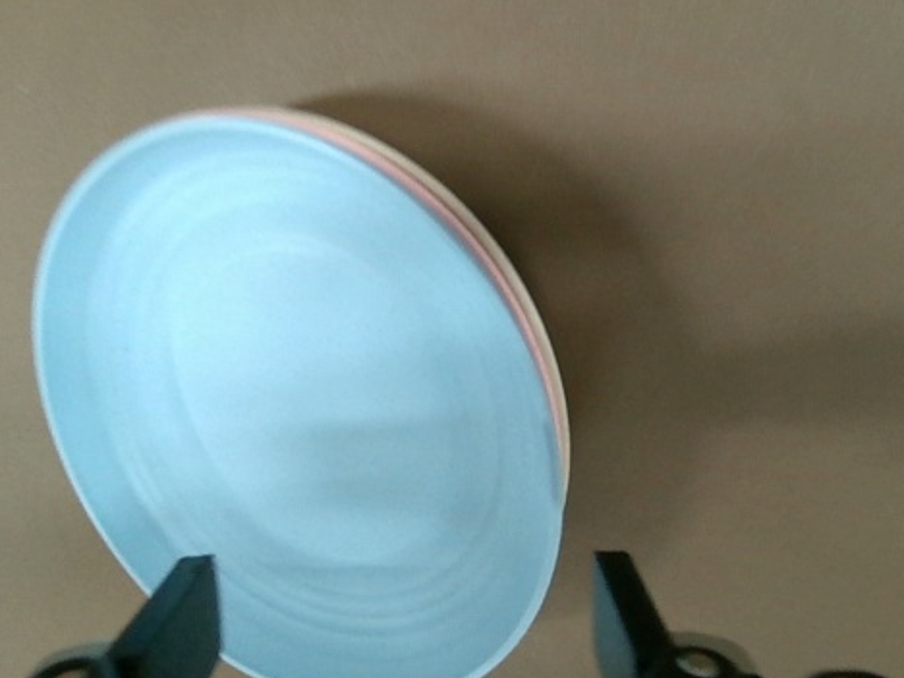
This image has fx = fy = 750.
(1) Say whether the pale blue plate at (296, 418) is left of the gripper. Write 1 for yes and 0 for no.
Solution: 1
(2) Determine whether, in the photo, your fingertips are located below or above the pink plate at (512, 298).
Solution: below
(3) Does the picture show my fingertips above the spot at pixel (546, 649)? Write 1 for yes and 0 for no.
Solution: 1
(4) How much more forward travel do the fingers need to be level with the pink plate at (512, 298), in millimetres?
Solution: 48 millimetres
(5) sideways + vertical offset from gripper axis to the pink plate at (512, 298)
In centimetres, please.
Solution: 2.7 centimetres to the right / 5.6 centimetres up
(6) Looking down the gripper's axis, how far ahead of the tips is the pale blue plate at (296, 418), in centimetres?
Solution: 9.9 centimetres
